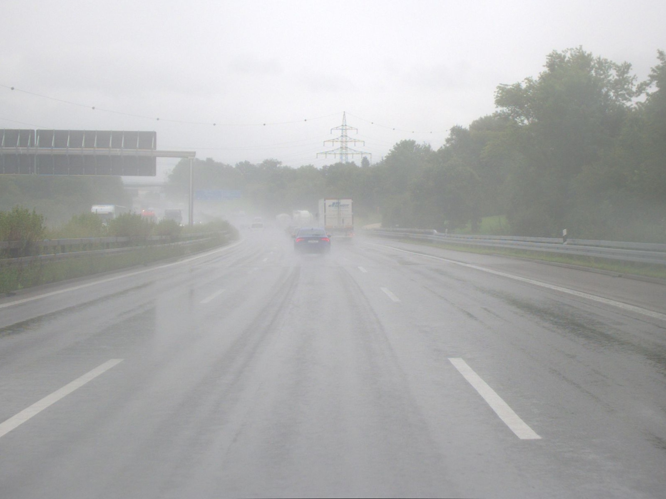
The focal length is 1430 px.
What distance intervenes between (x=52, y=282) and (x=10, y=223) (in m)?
1.87

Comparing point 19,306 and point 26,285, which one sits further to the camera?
point 26,285

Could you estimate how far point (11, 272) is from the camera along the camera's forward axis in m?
31.8

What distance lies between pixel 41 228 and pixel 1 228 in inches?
39.8

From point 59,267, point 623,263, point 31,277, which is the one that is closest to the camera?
point 31,277

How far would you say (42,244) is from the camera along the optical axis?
121ft

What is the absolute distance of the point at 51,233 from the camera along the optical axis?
36.8m

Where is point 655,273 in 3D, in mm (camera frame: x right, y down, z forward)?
(8596, 630, 37907)

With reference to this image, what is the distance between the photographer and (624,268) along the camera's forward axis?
41789mm

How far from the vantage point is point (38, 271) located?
113ft

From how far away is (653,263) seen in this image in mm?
40873

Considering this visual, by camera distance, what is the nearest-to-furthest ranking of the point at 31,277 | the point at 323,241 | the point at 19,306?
the point at 19,306, the point at 31,277, the point at 323,241

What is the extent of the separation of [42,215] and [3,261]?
17.3ft

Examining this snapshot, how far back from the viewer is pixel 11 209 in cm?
3632

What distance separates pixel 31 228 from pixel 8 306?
1012 centimetres

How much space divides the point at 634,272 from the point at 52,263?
52.2 ft

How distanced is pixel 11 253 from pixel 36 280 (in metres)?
2.66

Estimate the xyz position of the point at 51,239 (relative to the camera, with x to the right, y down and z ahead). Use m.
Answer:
(-7.33, -0.26, 37.30)

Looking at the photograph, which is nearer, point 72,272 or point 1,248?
point 1,248

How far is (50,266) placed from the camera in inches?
1432

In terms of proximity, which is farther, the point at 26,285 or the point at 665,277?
the point at 665,277

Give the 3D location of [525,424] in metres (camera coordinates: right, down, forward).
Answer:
(1.48, 1.33, 10.92)

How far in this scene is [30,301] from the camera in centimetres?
2872
